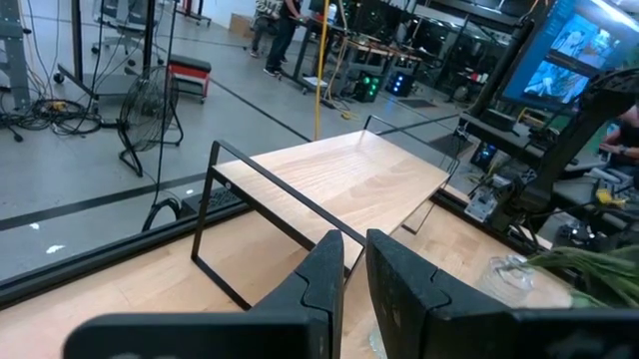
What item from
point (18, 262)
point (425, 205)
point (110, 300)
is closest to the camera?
point (110, 300)

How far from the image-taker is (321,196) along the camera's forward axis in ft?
1.261

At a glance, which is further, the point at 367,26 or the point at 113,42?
the point at 367,26

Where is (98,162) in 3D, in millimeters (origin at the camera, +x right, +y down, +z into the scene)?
(-1354, -131, 1938)

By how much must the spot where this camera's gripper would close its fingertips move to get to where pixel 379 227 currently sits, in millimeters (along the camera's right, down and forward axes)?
(55, 31, 258)

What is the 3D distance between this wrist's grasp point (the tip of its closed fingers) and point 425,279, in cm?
4.2

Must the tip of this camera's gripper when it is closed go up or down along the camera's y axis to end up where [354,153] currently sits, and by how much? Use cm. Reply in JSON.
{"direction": "up", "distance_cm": 7.0}

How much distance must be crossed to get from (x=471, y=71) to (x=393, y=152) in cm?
419.3

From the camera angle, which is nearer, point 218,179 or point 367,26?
point 218,179

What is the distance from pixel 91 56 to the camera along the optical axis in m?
2.975

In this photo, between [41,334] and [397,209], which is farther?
[397,209]

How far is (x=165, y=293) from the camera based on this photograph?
0.377 metres

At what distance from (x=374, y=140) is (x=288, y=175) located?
282mm

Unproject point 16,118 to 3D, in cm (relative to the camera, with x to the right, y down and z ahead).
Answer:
(-195.3, -41.9, 204.5)

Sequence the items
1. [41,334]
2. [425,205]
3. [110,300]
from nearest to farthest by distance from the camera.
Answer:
[41,334]
[110,300]
[425,205]

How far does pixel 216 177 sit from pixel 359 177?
0.200m

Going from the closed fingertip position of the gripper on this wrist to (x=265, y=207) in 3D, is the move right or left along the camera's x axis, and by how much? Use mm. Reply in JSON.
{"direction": "left", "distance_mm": 70}

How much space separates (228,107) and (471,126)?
8.671ft

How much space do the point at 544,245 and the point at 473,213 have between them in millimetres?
171

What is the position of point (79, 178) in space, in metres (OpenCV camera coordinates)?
(-1.342, -0.031, 1.769)

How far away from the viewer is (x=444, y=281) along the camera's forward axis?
68 millimetres

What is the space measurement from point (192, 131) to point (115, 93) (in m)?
0.627

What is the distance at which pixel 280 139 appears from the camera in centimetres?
298.2

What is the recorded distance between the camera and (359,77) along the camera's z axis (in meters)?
4.263

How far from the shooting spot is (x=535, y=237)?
2.441ft

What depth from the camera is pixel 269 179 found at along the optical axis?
1.241 feet

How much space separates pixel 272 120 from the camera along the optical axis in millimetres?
3260
